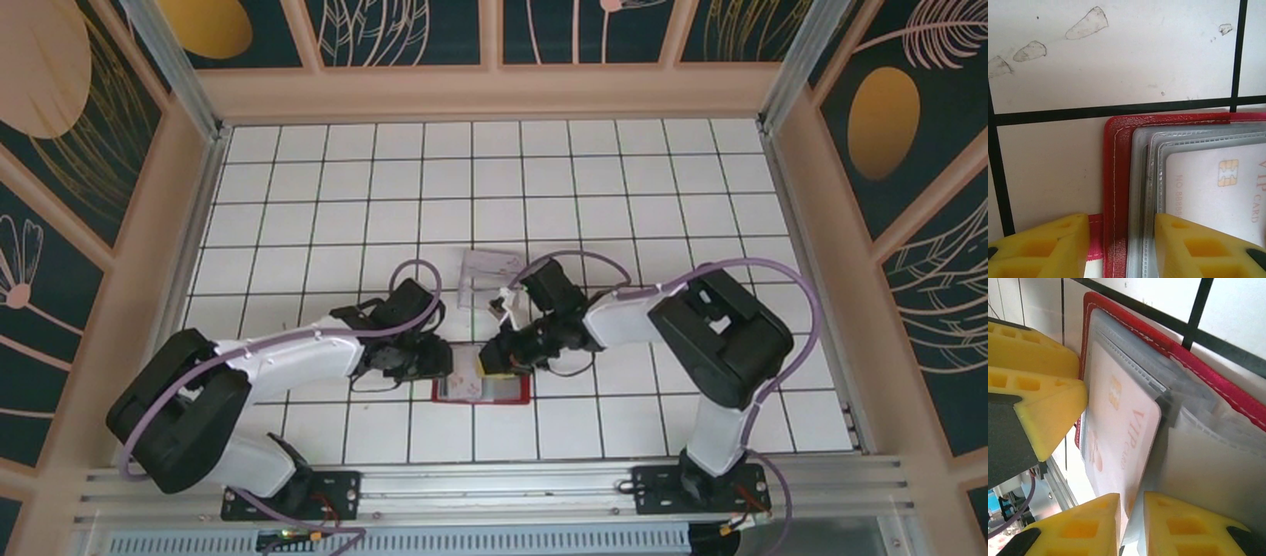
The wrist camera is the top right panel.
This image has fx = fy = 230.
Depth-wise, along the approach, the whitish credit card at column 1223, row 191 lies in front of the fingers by 6 mm.
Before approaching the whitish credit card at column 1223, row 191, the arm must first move 42 mm right and 12 mm up.
